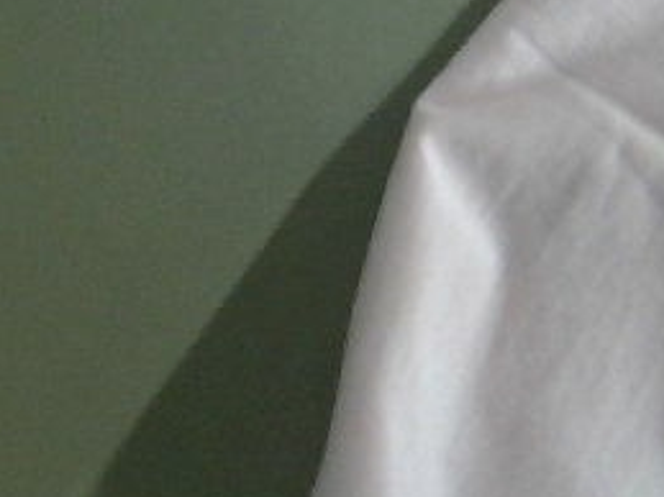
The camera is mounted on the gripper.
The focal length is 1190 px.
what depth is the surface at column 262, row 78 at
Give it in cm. about 19.0cm
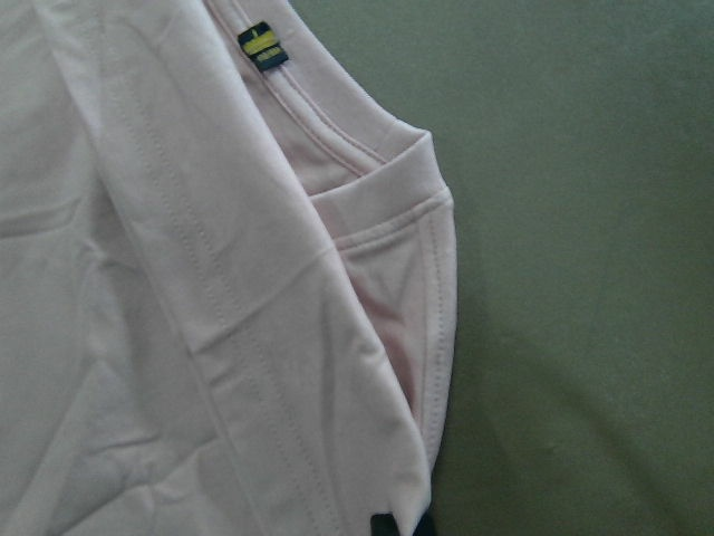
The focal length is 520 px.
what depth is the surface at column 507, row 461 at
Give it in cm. about 16.0cm
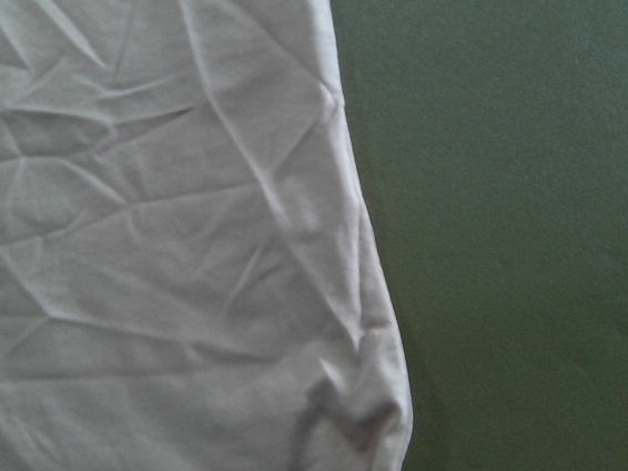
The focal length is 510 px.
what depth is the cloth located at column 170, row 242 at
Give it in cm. about 15.9cm
